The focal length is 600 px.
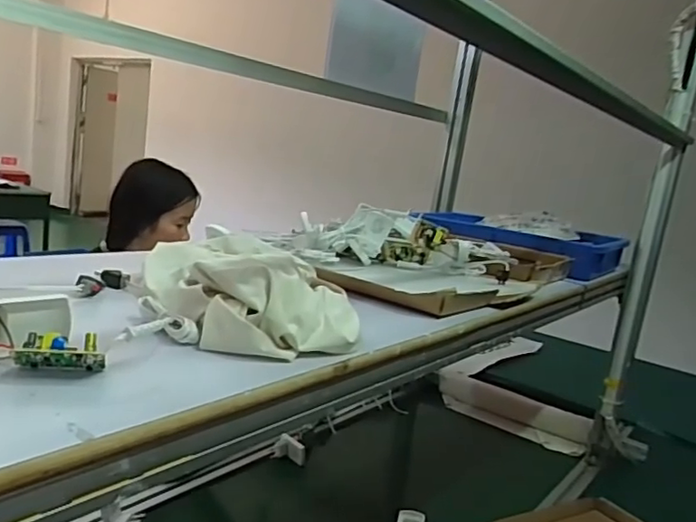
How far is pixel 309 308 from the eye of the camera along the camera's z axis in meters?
0.504

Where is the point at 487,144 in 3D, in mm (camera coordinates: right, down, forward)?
(386, -325, 1699)

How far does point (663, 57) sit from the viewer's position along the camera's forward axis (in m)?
1.203

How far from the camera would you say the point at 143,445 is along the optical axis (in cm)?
33.1

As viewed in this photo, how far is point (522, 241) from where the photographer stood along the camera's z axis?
1146 millimetres

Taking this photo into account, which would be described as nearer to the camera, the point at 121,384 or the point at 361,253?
the point at 121,384

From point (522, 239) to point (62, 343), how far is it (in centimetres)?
93.7

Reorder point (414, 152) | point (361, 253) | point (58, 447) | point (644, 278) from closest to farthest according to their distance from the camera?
1. point (58, 447)
2. point (361, 253)
3. point (644, 278)
4. point (414, 152)

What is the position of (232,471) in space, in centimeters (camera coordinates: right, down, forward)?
(-19.8, 36.0, 101.6)

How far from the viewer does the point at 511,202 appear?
160.9cm

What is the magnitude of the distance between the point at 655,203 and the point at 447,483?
2.676 feet

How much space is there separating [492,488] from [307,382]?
1164 mm

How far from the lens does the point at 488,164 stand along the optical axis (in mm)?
1697

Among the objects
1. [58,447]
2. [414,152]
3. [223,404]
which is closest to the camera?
[58,447]

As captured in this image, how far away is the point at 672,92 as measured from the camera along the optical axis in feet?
3.877

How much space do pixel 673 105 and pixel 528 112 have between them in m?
0.433

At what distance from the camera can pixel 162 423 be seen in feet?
1.122

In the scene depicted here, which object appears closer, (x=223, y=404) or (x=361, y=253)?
(x=223, y=404)

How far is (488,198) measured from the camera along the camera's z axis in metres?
1.694

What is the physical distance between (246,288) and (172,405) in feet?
0.435

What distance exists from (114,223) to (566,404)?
1.129m

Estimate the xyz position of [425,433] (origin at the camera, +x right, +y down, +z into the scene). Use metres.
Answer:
(0.197, 0.442, 1.554)

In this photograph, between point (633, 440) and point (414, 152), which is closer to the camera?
point (633, 440)
